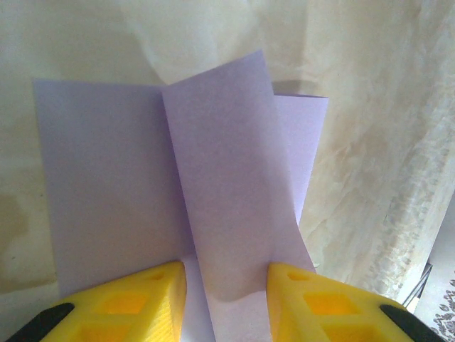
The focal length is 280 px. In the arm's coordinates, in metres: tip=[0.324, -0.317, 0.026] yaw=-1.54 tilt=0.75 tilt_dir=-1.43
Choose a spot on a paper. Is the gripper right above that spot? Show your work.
Paper: at (228, 142)
Where the gripper would land: (225, 275)
Offset right in the image ~ -0.004 m
Offset up in the image ~ 0.048 m
Image right, in the arm's axes = (cos(yaw), sin(yaw)) = (cos(-1.54), sin(-1.54)) = (0.031, -1.000)
Image up, in the arm's axes = (-sin(yaw), cos(yaw)) = (1.000, 0.031)
Move = offset right * image right + offset up * image up = -0.004 * (0.031, -1.000) + 0.048 * (1.000, 0.031) = (0.048, 0.005) m
Target = tip + move = (0.324, -0.317) + (0.048, 0.005) = (0.372, -0.312) m
Length of the move = sqrt(0.048**2 + 0.005**2) = 0.048 m
Lined up (within 0.02 m)? 0.048 >= 0.02, so no
